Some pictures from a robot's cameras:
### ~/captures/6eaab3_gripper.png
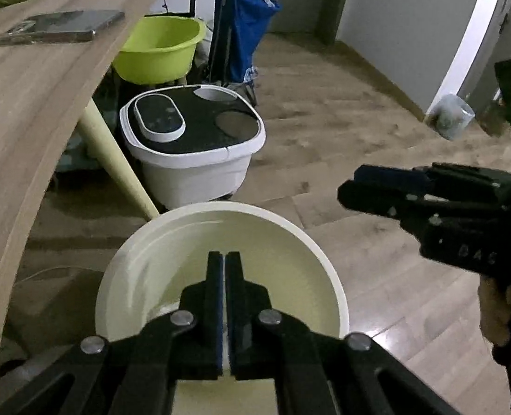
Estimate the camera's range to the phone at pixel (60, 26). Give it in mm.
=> about 208 millimetres
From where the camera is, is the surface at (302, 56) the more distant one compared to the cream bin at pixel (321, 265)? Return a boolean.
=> true
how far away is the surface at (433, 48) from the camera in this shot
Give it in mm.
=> about 1370 millimetres
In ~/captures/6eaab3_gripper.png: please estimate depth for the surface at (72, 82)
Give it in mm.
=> about 168 millimetres
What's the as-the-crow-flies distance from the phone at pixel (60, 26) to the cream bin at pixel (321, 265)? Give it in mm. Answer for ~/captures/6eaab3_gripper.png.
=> about 379 millimetres
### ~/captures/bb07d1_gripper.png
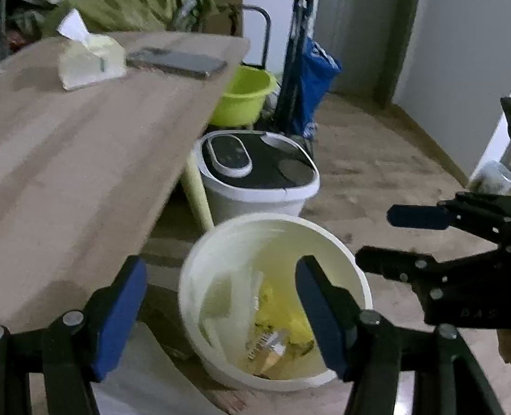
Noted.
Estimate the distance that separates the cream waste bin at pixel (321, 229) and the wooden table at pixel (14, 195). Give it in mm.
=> about 356 millimetres
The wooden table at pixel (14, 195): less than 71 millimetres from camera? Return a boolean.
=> false
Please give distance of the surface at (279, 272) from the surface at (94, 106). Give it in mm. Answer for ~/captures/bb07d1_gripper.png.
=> about 344 millimetres
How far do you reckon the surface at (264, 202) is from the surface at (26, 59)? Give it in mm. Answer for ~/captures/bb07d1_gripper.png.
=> about 750 millimetres
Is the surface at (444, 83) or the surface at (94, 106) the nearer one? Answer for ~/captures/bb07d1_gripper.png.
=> the surface at (94, 106)
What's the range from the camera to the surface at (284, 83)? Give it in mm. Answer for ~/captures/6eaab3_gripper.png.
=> about 1597 millimetres
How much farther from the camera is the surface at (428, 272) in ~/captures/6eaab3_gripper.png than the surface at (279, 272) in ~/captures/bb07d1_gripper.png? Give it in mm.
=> 555 millimetres
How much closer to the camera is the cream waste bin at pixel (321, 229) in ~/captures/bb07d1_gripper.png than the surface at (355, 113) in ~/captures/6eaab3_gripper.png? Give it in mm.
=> 1155 millimetres
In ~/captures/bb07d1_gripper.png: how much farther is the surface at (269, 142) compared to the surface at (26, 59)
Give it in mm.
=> about 597 millimetres
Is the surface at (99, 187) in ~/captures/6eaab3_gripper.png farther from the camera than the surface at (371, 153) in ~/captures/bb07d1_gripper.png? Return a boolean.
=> false
